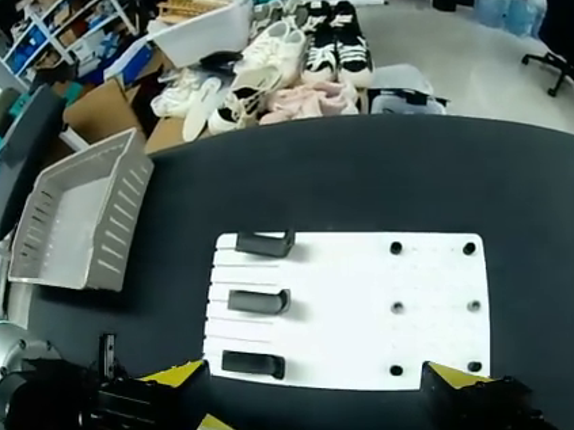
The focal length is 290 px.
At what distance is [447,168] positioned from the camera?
31.1cm

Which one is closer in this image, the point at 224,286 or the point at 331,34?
the point at 224,286

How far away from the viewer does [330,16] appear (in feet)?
2.939

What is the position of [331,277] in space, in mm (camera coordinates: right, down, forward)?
(44, 62, 278)

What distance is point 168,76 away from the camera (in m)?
1.590

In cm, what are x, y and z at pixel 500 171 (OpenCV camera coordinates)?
(26.8, -6.8, 29.2)

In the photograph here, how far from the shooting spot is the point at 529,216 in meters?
0.256

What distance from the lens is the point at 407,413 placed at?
20.5cm

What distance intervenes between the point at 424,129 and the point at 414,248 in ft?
0.589

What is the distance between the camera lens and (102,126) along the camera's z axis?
1235mm

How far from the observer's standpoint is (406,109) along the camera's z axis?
1072 mm

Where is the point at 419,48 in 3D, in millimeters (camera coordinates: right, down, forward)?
(865, -1210, 1599)

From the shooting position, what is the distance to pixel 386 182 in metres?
0.321

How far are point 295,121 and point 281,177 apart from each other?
101mm

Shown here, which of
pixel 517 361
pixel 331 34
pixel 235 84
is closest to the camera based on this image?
pixel 517 361

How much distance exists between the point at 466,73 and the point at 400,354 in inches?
73.99

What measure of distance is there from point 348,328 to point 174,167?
34.8 cm

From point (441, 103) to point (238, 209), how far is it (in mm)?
1135

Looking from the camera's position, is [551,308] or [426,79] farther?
[426,79]

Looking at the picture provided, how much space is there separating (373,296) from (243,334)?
13.8cm

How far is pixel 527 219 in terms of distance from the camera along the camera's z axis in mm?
255

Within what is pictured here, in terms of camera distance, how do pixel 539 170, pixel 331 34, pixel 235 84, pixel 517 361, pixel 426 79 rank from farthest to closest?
pixel 426 79 > pixel 331 34 > pixel 235 84 > pixel 539 170 > pixel 517 361

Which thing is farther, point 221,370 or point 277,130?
point 277,130
